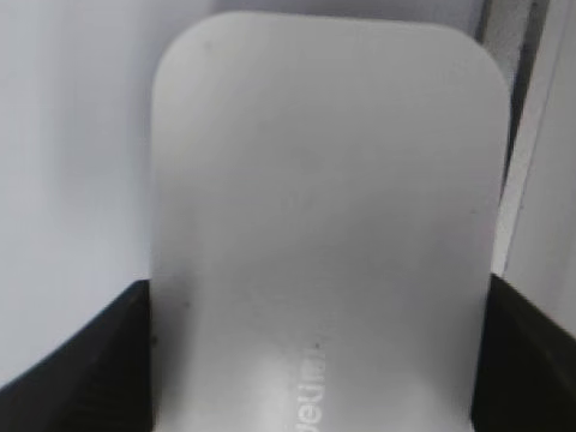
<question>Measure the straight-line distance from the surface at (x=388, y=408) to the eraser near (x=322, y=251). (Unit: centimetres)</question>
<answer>3.1</answer>
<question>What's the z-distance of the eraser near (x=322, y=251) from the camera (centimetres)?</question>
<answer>10.0</answer>
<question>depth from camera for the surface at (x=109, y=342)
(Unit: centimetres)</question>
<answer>9.2</answer>
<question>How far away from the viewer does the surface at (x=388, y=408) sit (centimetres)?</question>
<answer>10.6</answer>
